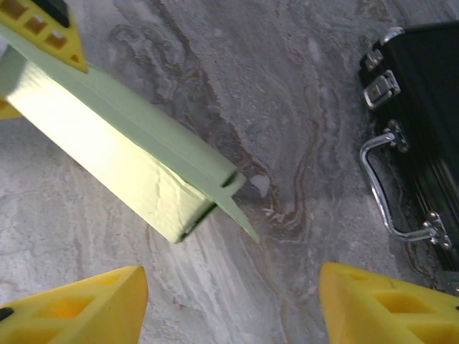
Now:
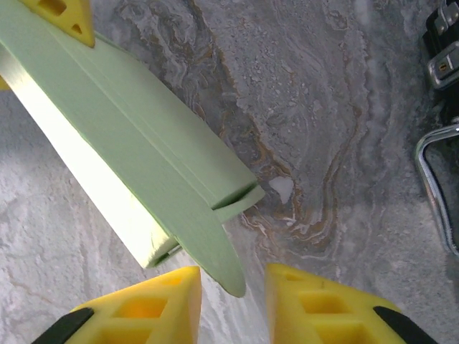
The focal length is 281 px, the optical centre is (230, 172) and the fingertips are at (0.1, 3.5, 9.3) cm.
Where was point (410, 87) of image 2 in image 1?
[352, 108]
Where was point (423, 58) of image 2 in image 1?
[359, 88]
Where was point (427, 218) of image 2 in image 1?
[373, 207]
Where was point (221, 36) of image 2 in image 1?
[205, 61]
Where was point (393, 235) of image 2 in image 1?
[349, 221]
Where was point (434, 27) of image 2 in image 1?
[365, 66]
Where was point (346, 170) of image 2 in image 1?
[310, 170]
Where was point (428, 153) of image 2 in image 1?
[369, 157]
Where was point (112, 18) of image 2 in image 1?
[108, 39]
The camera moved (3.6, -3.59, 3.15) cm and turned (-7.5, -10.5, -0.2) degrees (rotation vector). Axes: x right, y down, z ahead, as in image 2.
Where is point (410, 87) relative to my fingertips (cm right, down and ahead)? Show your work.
Same point in image 1: (352, 108)
Lens distortion: small
Corrected for the turn = (352, 108) rotated by (7.5, 10.5, 0.2) degrees = (427, 59)
Disparity in y = 59 - 87 = -28 px
Pixels from centre = 59 - 172 = -113 px
Depth = (focal length × move down - pixels from centre × move ahead) / disparity = (281 × (-3.59) - (-113) × 3.15) / (-28) = (-1008.79 - (-355.95)) / (-28) = -652.84 / (-28) = 23.3 cm
Right of the camera ≈ 15.1 cm
Down from the camera ≈ -7.2 cm
From the fingertips = (right, down, depth) - fingertips = (15.1, -7.2, 23.3) - (0.1, 3.5, 9.3) = (15.0, -10.7, 14.0) cm
Between the fingers? no
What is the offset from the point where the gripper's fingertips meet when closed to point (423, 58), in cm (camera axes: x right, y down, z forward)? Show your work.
Same point in image 1: (359, 88)
Lens distortion: small
Corrected for the turn = (359, 88) rotated by (7.5, 10.5, 0.2) degrees = (438, 34)
Disparity in y = 34 - 58 = -24 px
Pixels from centre = 34 - 172 = -138 px
Depth = (focal length × move down - pixels from centre × move ahead) / disparity = (281 × (-3.59) - (-138) × 3.15) / (-24) = (-1008.79 - (-434.7)) / (-24) = -574.09 / (-24) = 23.9 cm
Right of the camera ≈ 16.6 cm
Down from the camera ≈ -9.9 cm
From the fingertips = (right, down, depth) - fingertips = (16.6, -9.9, 23.9) - (0.1, 3.5, 9.3) = (16.5, -13.4, 14.6) cm
Between the fingers? no
